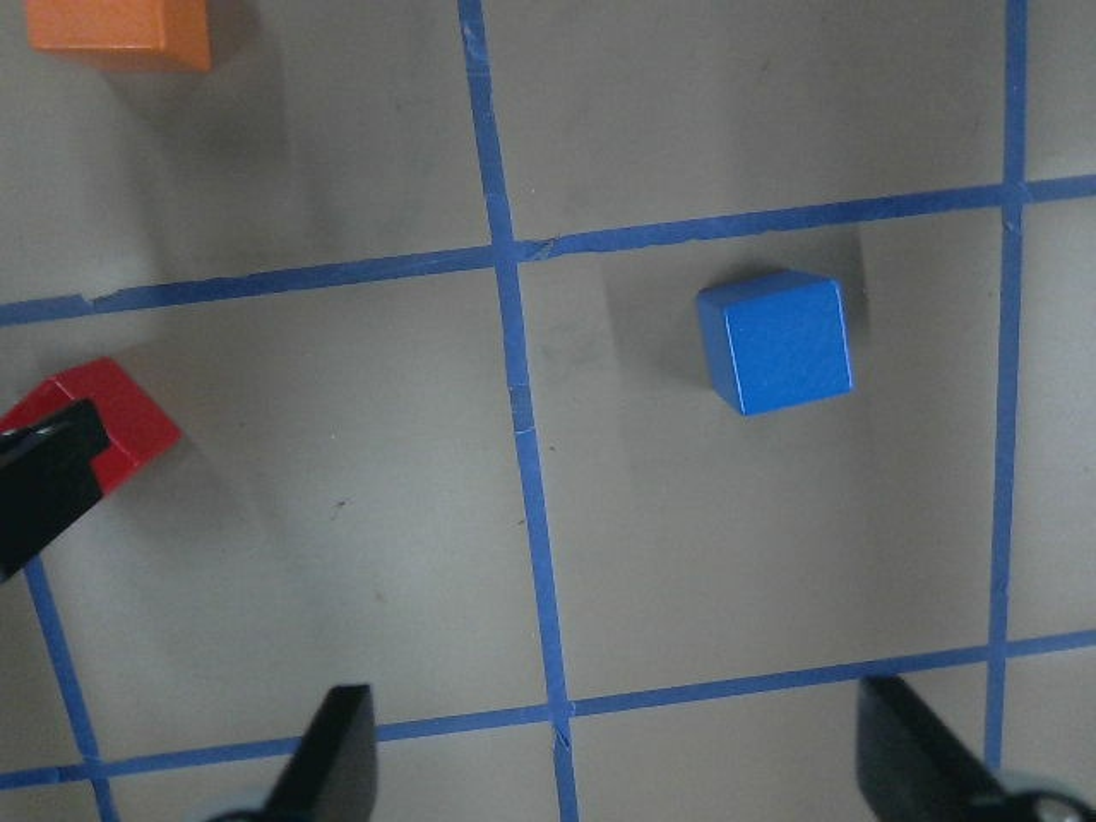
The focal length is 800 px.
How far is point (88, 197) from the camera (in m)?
0.347
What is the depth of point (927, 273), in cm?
37.6
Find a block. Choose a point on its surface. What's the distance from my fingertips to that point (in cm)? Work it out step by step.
Where the fingertips would meet: at (610, 697), depth ~ 16.0 cm
Block: at (774, 326), depth ~ 32.7 cm
Forward = object depth - fingertip depth = 32.7 - 16.0 = 16.7 cm
Right of the fingertips ~ 8.0 cm
Down from the fingertips ~ -9.2 cm
Straight-line distance = sqrt(forward**2 + right**2 + down**2) = sqrt(16.7**2 + 8.0**2 + (-9.2)**2) = 20.7 cm
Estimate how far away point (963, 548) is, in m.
0.412
